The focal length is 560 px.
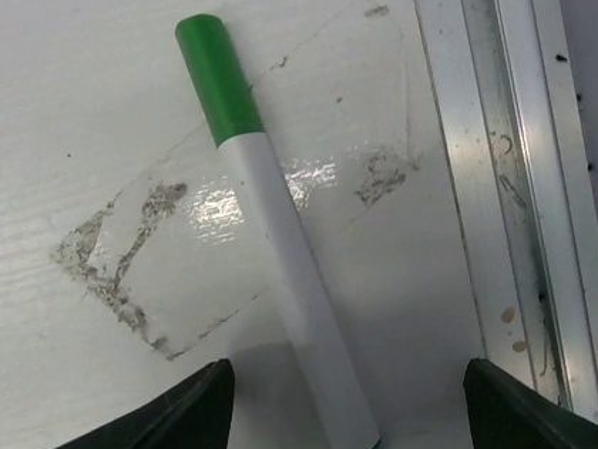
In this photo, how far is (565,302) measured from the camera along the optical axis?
0.484ft

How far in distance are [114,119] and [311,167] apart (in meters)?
0.054

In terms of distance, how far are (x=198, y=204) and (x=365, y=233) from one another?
4.5cm

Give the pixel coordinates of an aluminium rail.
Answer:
(513, 171)

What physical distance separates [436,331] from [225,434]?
6.2 centimetres

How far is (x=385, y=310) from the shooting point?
15.0 cm

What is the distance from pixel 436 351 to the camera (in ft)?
0.490

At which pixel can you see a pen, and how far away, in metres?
[292,287], 0.151 metres

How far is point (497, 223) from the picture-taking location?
0.150m

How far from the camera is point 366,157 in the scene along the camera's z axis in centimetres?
14.9

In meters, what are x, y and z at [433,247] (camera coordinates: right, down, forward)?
(0.036, 0.006, 0.149)

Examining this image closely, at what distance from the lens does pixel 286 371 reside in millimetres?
154

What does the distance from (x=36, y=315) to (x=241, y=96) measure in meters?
0.083

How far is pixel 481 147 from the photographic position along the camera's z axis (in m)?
0.148

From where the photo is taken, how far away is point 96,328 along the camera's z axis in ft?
0.520

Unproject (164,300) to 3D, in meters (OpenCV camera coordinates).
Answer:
(-0.037, 0.021, 0.156)
